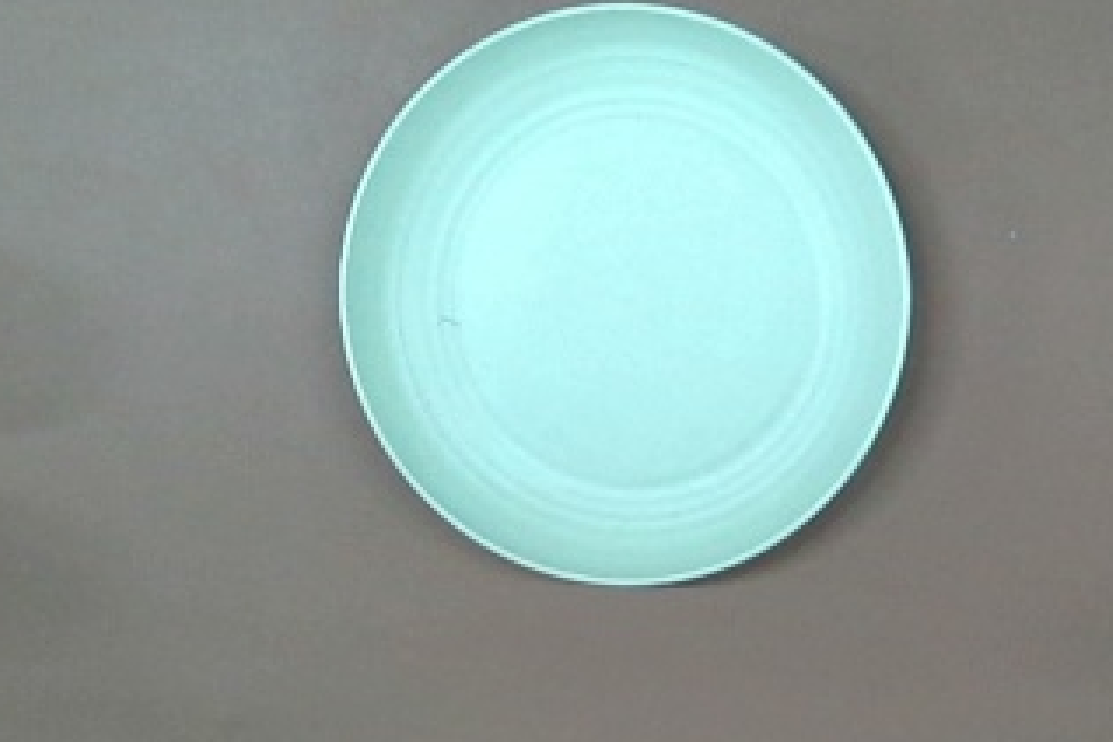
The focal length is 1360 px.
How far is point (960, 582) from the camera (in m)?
0.550
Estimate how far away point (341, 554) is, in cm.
57.6
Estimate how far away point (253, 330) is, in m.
0.569
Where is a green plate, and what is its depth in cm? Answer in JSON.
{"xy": [631, 299], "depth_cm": 54.6}
